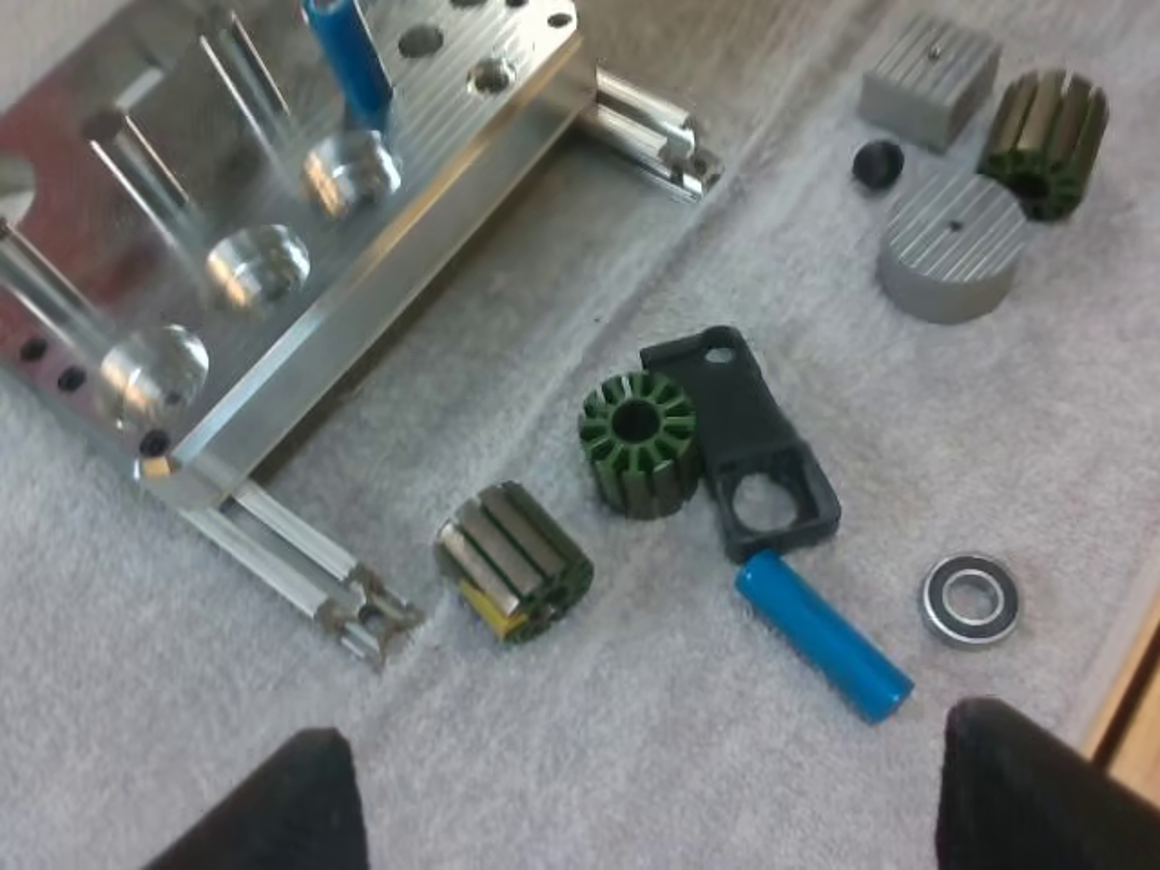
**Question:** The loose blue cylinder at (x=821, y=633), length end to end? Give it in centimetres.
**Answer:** 6.6 centimetres, roughly.

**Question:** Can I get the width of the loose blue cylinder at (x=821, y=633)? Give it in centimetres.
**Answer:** Around 1.8 centimetres across.

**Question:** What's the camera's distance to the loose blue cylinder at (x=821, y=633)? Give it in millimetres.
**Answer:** Roughly 359 millimetres.

